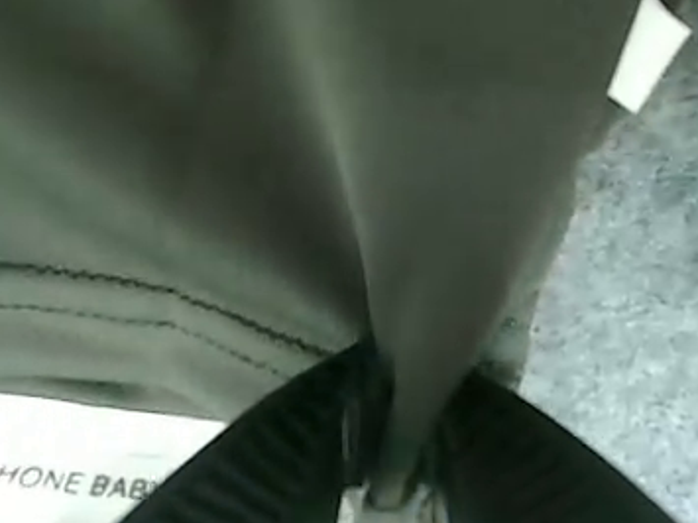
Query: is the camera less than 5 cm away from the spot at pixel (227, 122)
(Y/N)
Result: N
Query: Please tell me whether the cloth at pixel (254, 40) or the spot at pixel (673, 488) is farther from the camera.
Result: The spot at pixel (673, 488)
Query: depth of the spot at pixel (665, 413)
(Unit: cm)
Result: Around 17.9 cm
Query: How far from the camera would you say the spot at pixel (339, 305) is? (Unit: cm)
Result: Around 13.8 cm
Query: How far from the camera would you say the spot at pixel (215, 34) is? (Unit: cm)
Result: Around 12.6 cm
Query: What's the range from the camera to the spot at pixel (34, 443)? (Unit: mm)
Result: Around 161 mm
